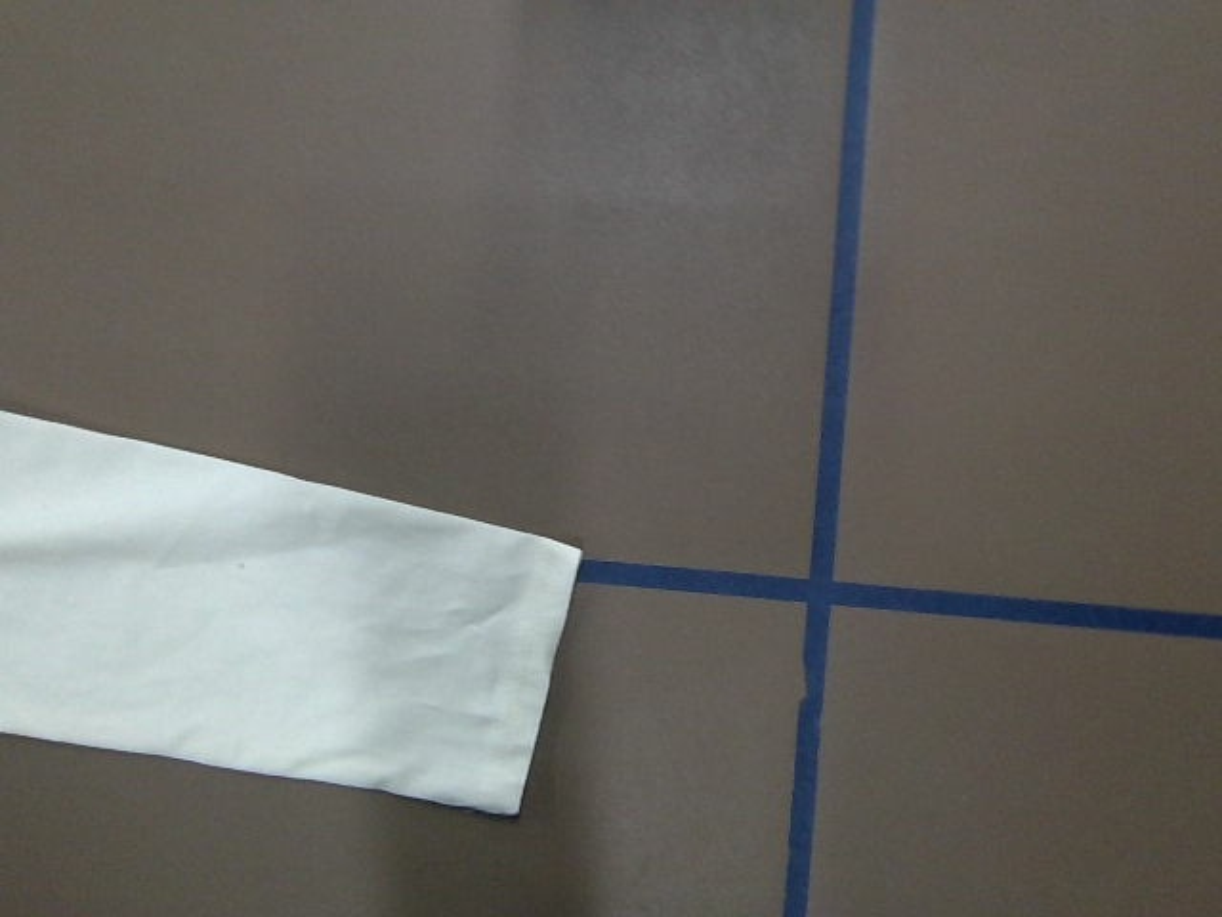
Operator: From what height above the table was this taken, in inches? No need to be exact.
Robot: ~15 inches
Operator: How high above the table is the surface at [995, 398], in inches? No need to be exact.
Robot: ~0 inches
